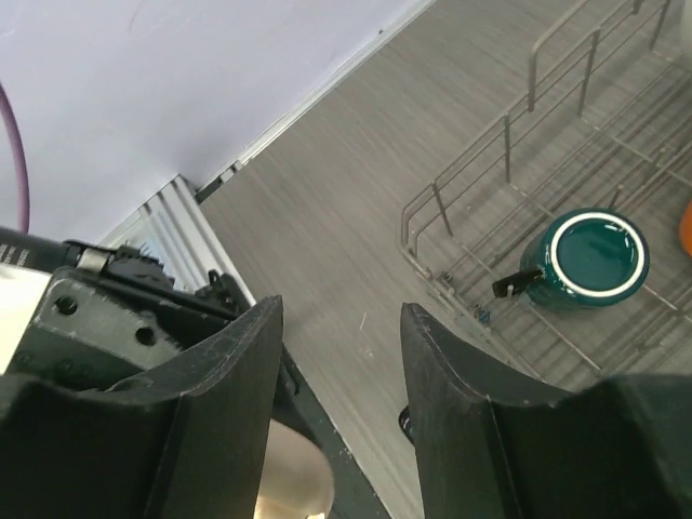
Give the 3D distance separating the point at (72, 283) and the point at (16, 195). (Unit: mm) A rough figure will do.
514
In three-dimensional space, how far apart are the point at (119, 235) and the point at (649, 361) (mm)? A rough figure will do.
736
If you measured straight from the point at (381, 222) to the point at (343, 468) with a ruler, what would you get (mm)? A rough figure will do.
293
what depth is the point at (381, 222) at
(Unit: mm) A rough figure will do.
544
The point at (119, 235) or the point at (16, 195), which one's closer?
point at (16, 195)
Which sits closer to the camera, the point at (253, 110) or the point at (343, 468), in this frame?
point at (343, 468)
